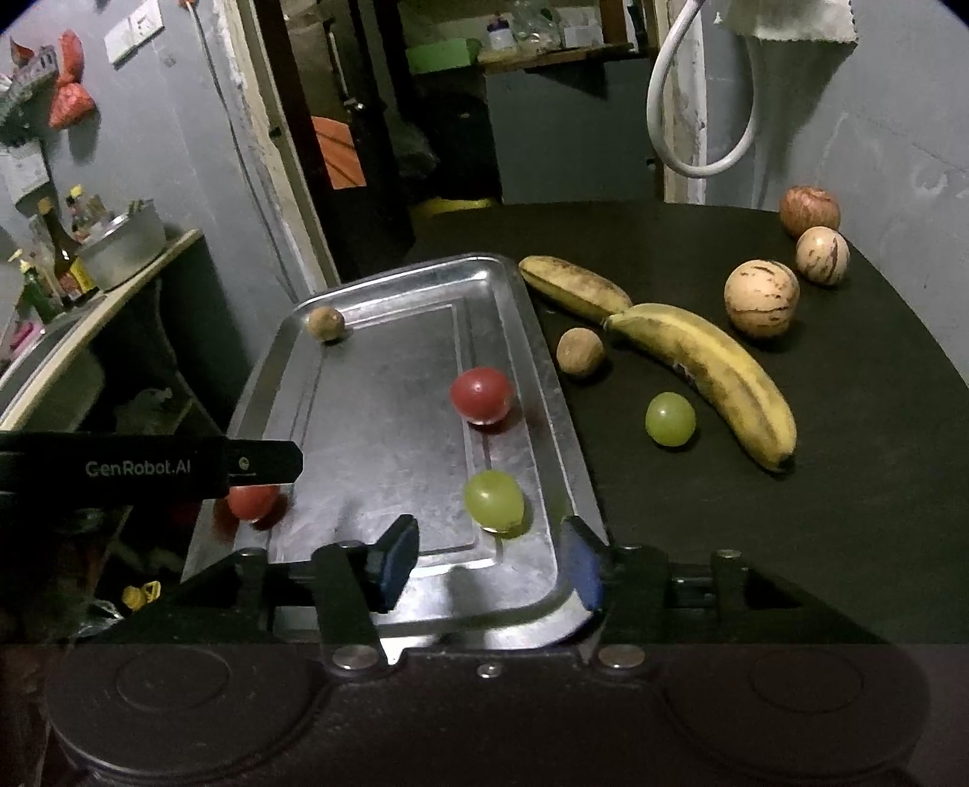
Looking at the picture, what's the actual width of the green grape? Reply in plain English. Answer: Side to side, the width of the green grape is about 25 mm.
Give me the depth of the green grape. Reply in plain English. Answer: The distance from the camera to the green grape is 193 mm.
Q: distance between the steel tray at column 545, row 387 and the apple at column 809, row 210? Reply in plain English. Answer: The segment joining the steel tray and the apple has a length of 338 mm.
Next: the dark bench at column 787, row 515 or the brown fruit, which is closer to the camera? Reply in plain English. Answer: Comparing the dark bench and the brown fruit, the smaller distance from the camera belongs to the dark bench.
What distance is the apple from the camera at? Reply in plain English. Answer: The distance between the lens and the apple is 320 mm.
